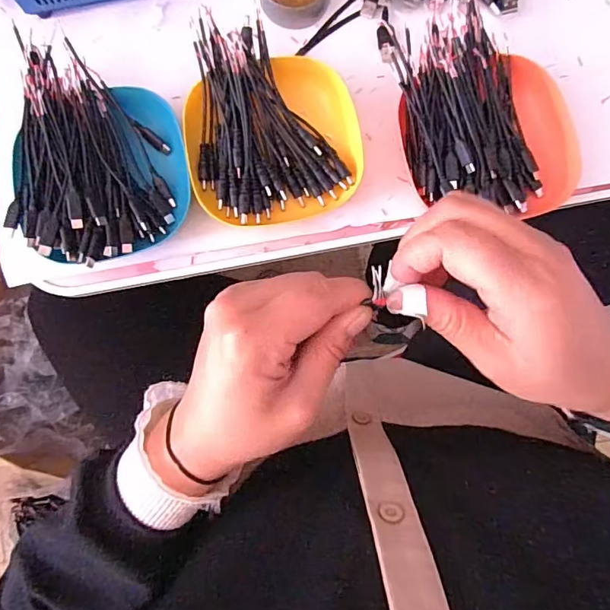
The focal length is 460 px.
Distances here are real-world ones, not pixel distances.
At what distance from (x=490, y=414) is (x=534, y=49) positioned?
1.044 feet

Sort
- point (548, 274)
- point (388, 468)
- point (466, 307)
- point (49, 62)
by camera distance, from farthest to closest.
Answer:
point (49, 62), point (388, 468), point (466, 307), point (548, 274)

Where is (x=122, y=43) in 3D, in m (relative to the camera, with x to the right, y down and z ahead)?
(-0.166, -0.237, 0.389)

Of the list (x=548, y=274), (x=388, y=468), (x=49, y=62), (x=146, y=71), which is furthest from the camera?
(x=146, y=71)

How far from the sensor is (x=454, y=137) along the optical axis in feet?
1.160

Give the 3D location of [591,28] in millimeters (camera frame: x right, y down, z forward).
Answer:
(255, -249, 400)

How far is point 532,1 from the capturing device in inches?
15.63

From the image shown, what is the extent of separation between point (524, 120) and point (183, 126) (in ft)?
0.932

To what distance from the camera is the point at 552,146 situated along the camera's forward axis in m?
0.375

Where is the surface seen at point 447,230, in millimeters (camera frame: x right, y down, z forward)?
(62, -34, 203)

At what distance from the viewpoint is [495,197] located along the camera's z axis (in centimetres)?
36.2

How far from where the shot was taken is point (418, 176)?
0.364 metres

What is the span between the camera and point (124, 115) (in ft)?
1.204

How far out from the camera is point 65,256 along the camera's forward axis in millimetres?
339

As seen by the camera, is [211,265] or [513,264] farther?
[211,265]

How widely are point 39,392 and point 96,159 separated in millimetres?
450

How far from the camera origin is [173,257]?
1.238 feet

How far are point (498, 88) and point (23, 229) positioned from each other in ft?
1.297

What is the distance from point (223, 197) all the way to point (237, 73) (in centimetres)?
9.9

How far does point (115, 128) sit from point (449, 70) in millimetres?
273

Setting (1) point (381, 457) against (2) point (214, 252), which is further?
(2) point (214, 252)

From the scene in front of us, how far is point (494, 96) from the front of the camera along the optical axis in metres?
0.370
